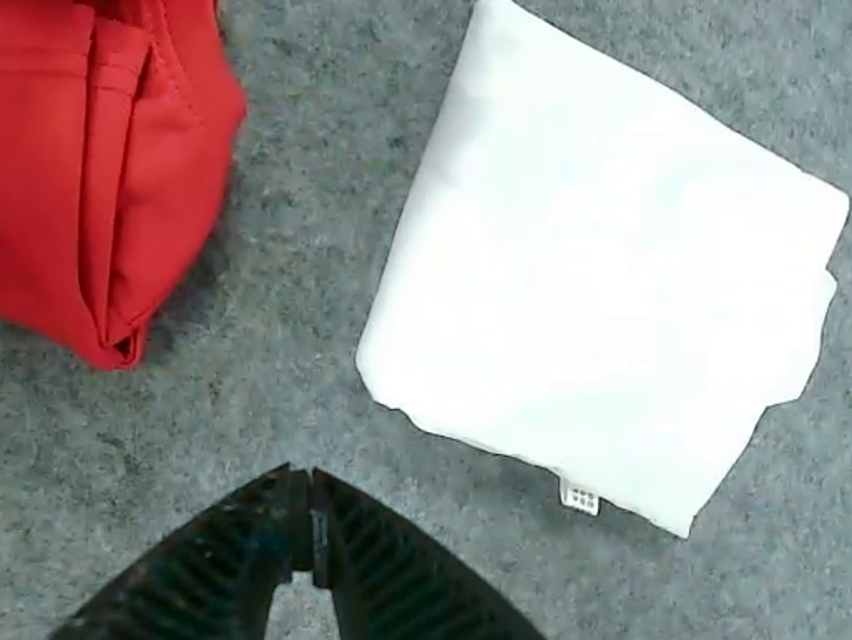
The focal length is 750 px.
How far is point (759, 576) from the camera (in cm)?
31.8
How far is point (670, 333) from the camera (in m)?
0.264
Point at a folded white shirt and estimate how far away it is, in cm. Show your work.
Pixel: (607, 291)
Edges: (529, 463), (682, 96)
Apparent size = √((682 - 529)² + (463 - 96)²) = 398 px
True size ≈ 13.7 cm
Depth = focal length × true size / apparent size = 750 × 13.7 / 398 = 25.8 cm
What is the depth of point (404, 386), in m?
0.234
